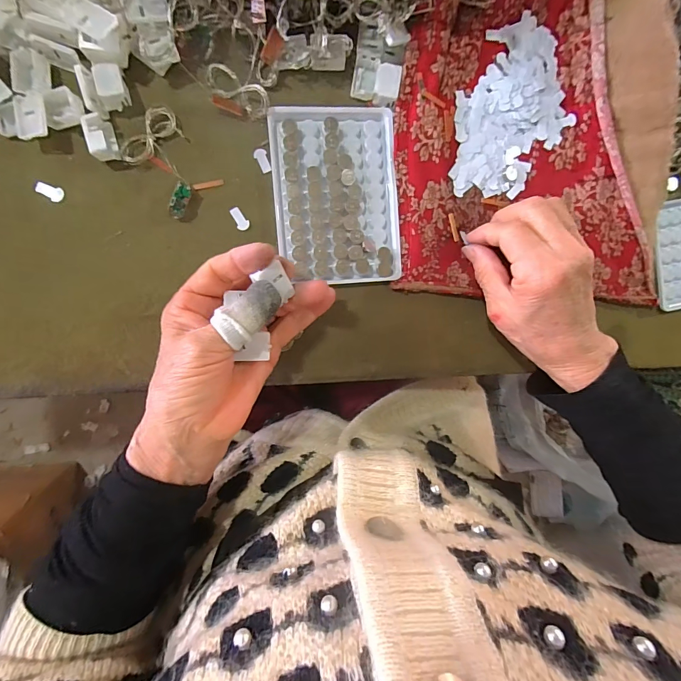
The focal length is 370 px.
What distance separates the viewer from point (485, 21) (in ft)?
0.89

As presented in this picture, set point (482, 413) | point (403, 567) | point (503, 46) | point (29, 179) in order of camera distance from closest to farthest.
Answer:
point (403, 567), point (29, 179), point (503, 46), point (482, 413)

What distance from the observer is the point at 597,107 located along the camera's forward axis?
0.935 feet

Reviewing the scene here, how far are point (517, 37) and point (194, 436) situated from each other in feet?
1.21

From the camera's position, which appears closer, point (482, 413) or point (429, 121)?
point (429, 121)

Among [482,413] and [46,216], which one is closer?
[46,216]

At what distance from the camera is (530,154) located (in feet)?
0.97

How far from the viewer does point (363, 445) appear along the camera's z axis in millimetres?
316

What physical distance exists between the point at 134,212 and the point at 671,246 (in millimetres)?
441

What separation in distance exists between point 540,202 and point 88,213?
0.32 m

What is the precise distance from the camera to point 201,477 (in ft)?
0.80

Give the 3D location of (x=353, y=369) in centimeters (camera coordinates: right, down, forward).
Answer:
(1.0, 2.4, 29.8)

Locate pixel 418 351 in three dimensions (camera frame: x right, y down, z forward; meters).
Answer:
(0.064, 0.010, 0.302)

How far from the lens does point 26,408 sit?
89.1 centimetres

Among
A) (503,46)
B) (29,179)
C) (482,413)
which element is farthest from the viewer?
(482,413)

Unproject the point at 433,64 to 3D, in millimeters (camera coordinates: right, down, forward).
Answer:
(68, -203, 272)

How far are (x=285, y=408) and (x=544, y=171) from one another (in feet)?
1.03

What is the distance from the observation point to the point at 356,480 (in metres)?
0.23

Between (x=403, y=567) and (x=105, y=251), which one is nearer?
(x=403, y=567)

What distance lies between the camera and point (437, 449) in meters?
0.33

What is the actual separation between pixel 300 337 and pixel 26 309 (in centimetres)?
19.1

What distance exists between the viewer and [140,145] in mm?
262

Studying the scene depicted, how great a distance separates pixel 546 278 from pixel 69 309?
1.062 feet
